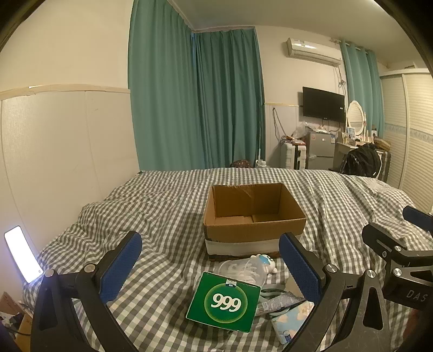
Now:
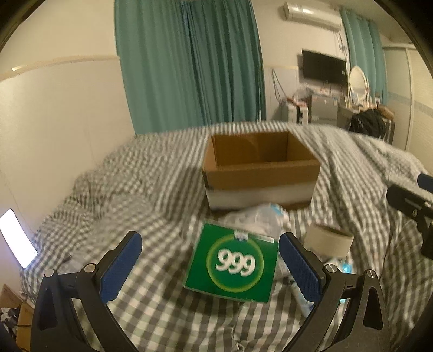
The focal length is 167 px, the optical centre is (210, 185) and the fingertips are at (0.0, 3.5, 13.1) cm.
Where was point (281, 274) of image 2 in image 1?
[264, 310]
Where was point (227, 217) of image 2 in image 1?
[222, 265]
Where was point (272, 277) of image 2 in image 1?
[253, 314]
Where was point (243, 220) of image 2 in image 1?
[235, 267]
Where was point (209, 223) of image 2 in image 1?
[206, 272]
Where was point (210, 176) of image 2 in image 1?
[210, 230]
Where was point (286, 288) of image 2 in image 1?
[267, 322]
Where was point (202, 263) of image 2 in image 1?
[200, 302]
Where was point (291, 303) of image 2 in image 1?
[271, 334]
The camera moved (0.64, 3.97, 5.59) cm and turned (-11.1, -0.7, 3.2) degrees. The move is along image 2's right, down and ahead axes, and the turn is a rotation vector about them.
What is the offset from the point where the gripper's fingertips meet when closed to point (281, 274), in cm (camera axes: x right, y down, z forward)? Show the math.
Match in image 1: (264, 310)
Lens distortion: too large to triangulate
Depth by eye ≈ 19.5 cm
Right of the camera ≈ 10.1 cm
Down from the camera ≈ 12.4 cm
From the fingertips = (right, down, depth) - fingertips = (10.1, 12.4, 19.5) - (0.0, 3.5, 13.1) = (10.1, 8.9, 6.4) cm
If I closed now, would that point be between the fingertips? no
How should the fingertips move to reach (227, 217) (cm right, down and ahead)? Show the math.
Match in image 1: (222, 265)
Lens distortion: too large to triangulate
Depth by eye ≈ 26.5 cm
Right of the camera ≈ 2.8 cm
Down from the camera ≈ 5.2 cm
From the fingertips = (right, down, depth) - fingertips = (2.8, 5.2, 26.5) - (0.0, 3.5, 13.1) = (2.8, 1.7, 13.4) cm
If I closed now, would that point be between the fingertips? no
